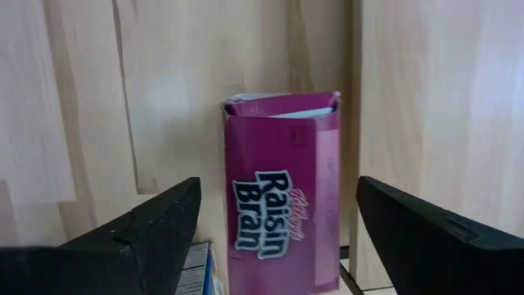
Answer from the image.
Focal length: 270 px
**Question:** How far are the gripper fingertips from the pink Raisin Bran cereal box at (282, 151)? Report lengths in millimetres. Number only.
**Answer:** 32

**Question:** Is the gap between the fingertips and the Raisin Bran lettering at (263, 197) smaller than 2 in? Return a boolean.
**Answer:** True

